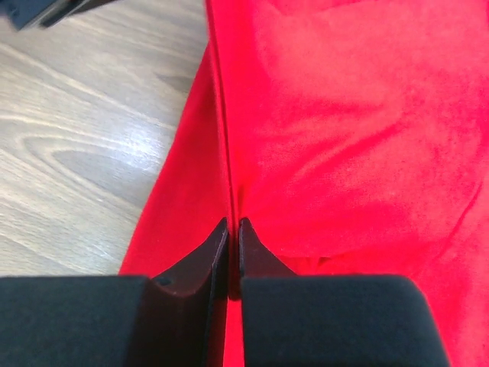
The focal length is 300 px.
the red cloth at (333, 128) less than 3.8 cm from the end effector fingertips
Answer:
no
